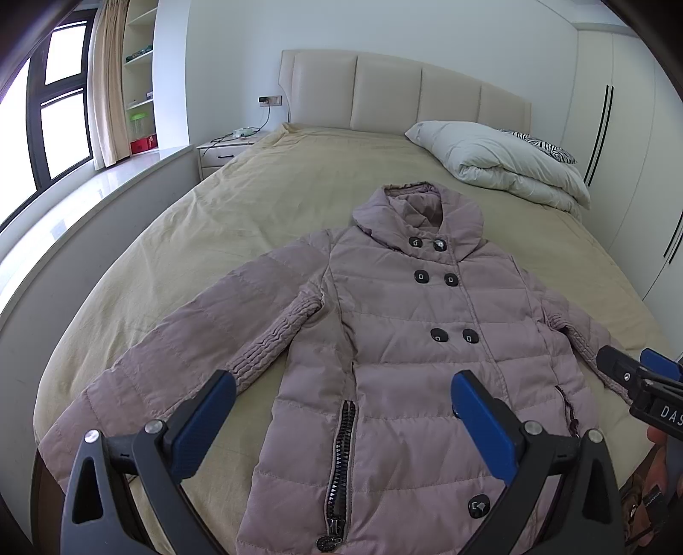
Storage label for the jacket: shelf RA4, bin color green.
[request] Distance, the nightstand near (x=226, y=150) to the mauve quilted jacket near (x=410, y=342)?
[reply] 68.0 inches
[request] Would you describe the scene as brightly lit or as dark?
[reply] Brightly lit
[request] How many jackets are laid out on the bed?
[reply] One jacket
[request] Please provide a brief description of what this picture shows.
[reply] A mauve quilted jacket is spread out on a beige bed in a bedroom, with black and blue gripper jaws visible in the foreground.
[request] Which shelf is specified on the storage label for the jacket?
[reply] Shelf RA4
